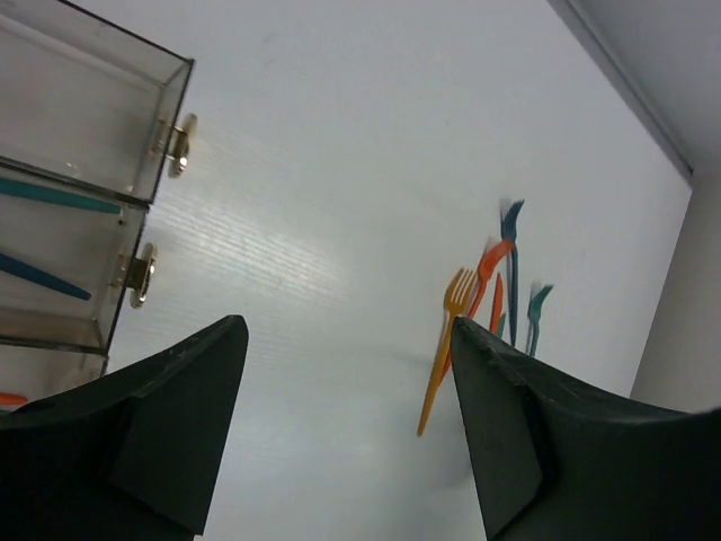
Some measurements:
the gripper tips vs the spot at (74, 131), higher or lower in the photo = lower
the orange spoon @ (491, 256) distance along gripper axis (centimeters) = 23.3
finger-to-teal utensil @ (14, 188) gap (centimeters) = 21.9
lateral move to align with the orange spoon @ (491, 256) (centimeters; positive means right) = 14.3
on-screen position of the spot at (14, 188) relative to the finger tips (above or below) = above
